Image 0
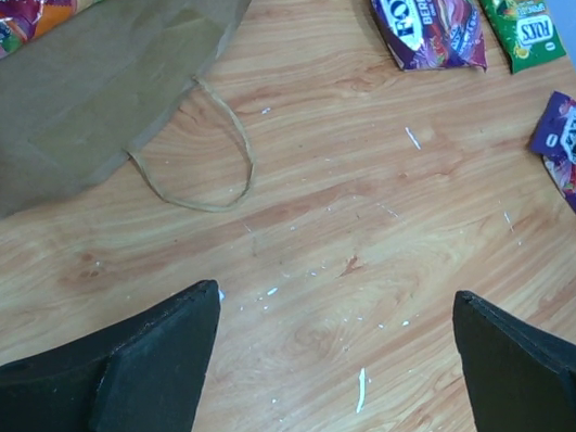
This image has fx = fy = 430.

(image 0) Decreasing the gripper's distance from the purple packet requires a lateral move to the right.
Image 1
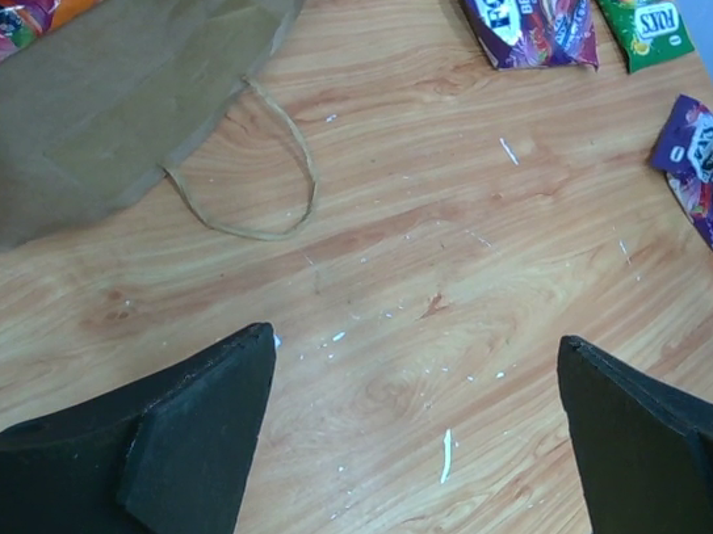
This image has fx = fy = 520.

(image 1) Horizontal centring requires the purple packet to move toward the left.
